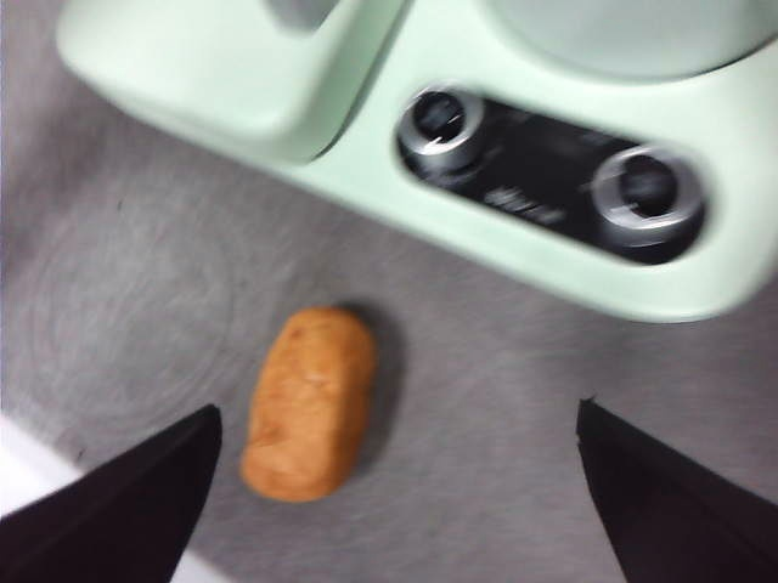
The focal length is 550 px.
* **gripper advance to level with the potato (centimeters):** 11
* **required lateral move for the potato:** left
